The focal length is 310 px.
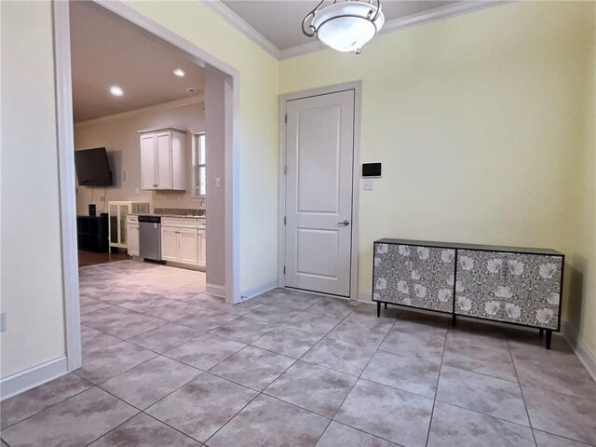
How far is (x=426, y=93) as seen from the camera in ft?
9.74

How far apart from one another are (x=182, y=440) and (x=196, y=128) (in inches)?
200

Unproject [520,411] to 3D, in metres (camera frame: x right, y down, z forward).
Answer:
(1.16, 0.98, 1.61)

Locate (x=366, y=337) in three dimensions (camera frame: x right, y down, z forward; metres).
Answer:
(0.56, 0.93, 2.49)

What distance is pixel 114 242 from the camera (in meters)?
6.27

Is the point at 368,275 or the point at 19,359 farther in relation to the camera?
the point at 368,275

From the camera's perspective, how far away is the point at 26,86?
1.68 meters

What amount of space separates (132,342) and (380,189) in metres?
2.63

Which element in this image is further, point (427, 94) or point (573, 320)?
point (427, 94)

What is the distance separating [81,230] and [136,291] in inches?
157

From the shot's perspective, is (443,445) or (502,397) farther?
(502,397)

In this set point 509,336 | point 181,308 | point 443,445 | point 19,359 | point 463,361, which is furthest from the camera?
point 181,308

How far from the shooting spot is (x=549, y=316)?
2.28m

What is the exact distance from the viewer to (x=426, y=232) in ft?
9.93

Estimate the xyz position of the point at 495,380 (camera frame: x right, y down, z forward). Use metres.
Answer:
(1.22, 0.97, 1.90)

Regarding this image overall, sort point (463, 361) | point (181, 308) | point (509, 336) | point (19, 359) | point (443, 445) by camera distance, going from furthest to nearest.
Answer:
point (181, 308), point (509, 336), point (463, 361), point (19, 359), point (443, 445)

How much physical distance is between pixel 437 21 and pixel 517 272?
7.77 ft

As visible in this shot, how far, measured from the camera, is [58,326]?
1874 mm

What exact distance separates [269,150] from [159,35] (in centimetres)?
161

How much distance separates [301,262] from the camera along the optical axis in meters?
3.75

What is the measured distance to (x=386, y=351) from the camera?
7.42ft

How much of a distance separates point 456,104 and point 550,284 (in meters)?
1.70

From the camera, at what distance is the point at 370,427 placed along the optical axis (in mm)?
1478
